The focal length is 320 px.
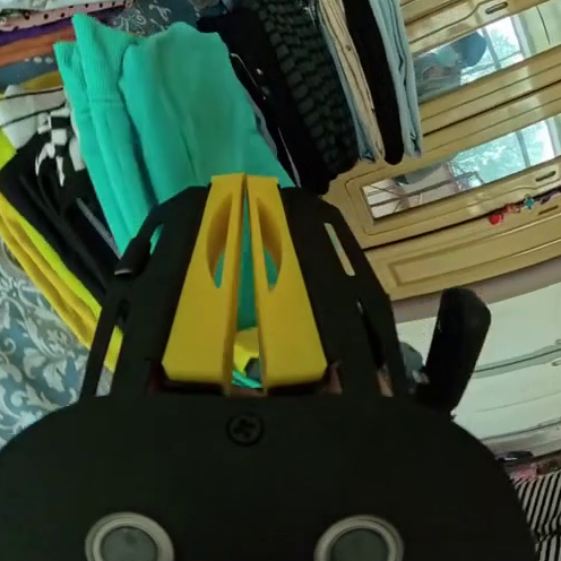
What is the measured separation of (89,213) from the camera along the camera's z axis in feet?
0.681

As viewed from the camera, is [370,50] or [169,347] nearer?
[169,347]

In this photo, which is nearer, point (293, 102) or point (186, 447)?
point (186, 447)

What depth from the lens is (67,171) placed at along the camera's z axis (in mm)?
185

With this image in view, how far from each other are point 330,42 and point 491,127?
3.374 ft

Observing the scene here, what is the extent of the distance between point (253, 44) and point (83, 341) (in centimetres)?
59.0

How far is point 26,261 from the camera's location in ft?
0.837

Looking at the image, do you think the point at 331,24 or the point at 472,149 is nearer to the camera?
the point at 331,24

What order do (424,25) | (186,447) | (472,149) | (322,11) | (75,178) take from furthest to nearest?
1. (472,149)
2. (424,25)
3. (322,11)
4. (75,178)
5. (186,447)

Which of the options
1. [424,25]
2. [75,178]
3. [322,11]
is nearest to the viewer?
[75,178]

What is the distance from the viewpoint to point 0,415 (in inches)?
8.61

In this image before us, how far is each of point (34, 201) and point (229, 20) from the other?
570 millimetres

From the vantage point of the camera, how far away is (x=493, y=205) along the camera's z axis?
1258 mm

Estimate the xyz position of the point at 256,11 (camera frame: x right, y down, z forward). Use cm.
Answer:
(-3.6, -51.2, 46.1)

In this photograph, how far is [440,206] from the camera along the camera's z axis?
1.345 m

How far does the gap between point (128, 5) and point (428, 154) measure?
129.3cm

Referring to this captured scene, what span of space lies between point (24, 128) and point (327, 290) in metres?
0.295

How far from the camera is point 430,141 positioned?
3.961ft

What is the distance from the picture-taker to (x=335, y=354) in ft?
0.242

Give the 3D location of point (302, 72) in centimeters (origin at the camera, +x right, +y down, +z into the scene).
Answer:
(5.1, -38.3, 50.7)

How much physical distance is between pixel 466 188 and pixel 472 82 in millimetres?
476

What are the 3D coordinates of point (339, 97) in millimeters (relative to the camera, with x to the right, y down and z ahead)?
(125, -345, 540)

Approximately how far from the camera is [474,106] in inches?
41.25
